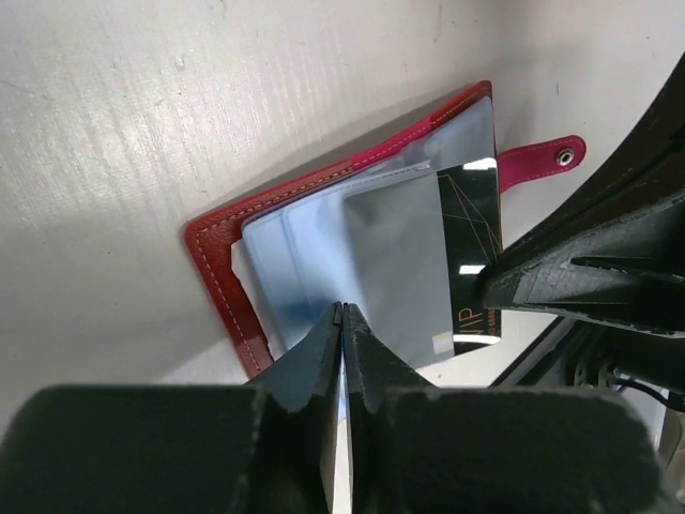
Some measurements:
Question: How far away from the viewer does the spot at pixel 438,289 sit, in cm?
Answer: Roughly 16 cm from the viewpoint.

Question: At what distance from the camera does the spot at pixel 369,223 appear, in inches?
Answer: It's roughly 6 in from the lens.

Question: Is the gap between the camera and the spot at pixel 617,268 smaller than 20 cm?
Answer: yes

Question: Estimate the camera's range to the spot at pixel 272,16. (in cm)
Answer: 12 cm from the camera.

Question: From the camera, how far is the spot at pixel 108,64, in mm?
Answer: Depth: 100 mm.

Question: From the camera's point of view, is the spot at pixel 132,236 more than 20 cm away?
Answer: no

